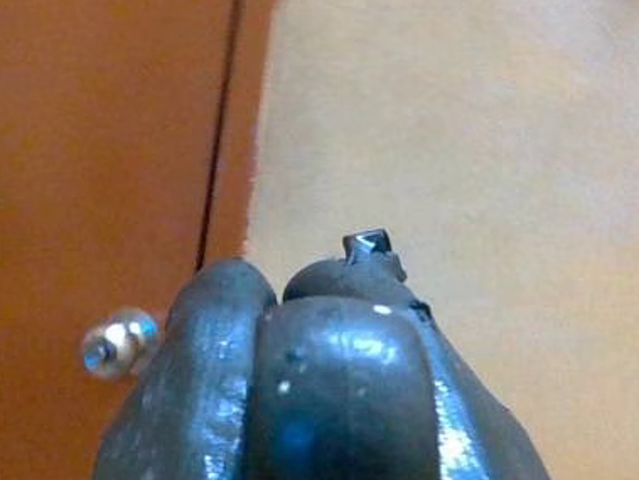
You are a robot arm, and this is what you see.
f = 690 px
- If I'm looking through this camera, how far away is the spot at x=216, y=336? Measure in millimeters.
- It's about 69 mm away.
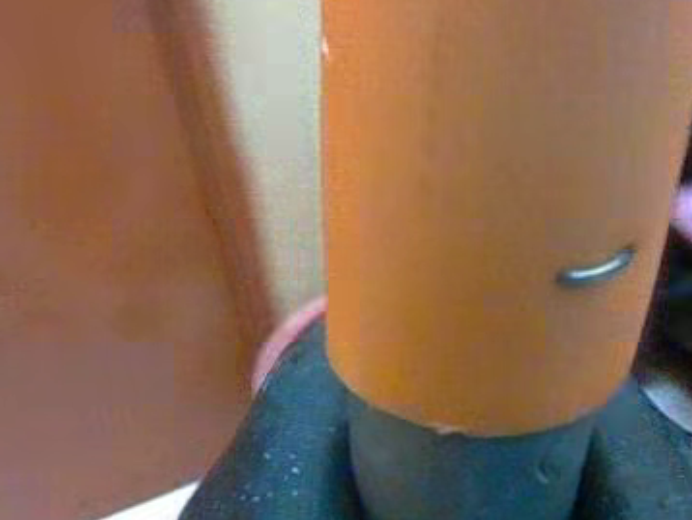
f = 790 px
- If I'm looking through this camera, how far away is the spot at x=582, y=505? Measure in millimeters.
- It's about 65 mm away.
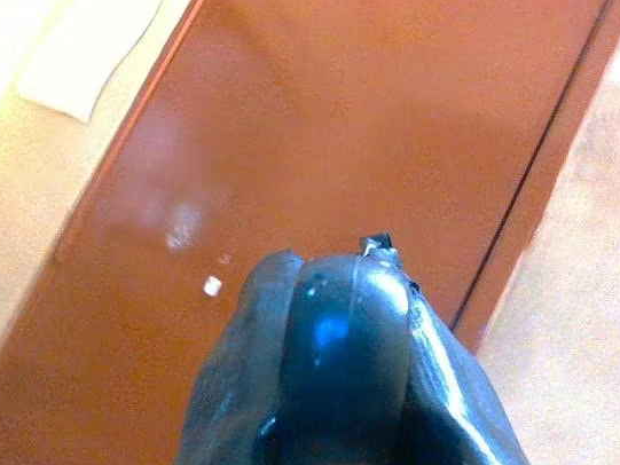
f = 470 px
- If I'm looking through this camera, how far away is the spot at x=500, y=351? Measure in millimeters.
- It's about 605 mm away.
